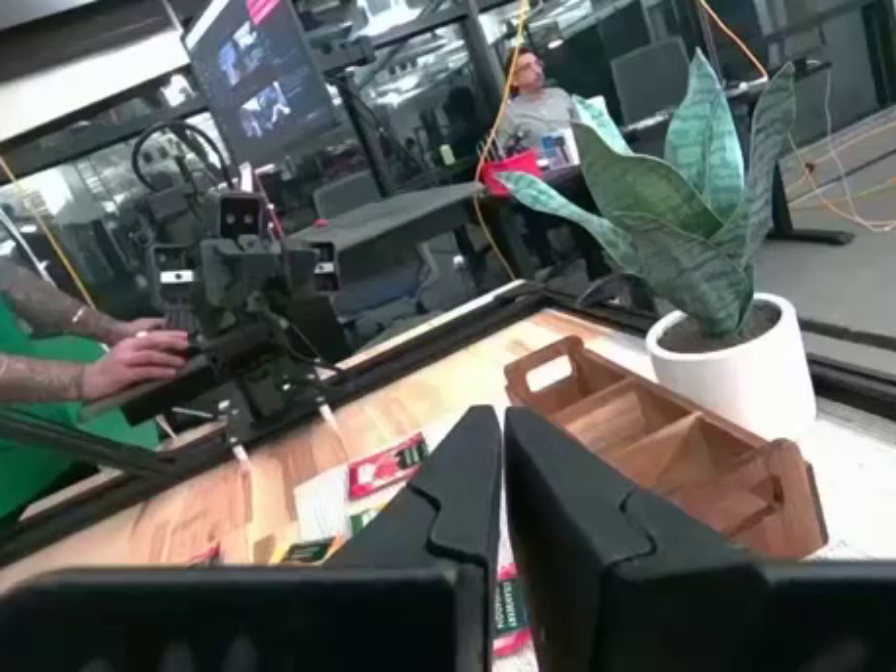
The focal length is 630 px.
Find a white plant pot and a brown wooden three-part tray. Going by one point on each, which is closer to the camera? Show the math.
White plant pot: at (746, 379), depth ≈ 36.8 cm
Brown wooden three-part tray: at (734, 477), depth ≈ 29.1 cm
Depths: 29.1 < 36.8
Closer to the camera: brown wooden three-part tray
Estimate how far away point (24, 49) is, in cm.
333.2
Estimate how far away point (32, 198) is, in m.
3.349
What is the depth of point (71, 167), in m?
3.375
